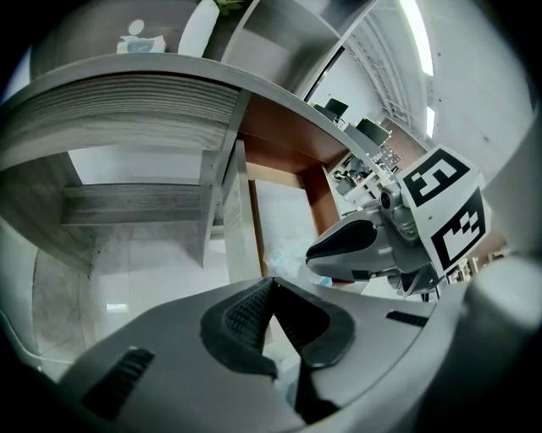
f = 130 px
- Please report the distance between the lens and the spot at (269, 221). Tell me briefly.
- Approximately 18cm.
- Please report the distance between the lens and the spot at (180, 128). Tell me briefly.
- Approximately 10cm.
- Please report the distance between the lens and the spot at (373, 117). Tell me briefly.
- Approximately 324cm.
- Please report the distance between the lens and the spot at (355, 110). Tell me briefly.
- Approximately 294cm.
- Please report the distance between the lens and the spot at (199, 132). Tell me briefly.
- Approximately 11cm.
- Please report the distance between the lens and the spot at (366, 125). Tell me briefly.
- Approximately 172cm.
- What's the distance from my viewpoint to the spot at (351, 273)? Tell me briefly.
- Roughly 11cm from the viewpoint.
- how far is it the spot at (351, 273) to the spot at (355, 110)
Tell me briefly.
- 520cm
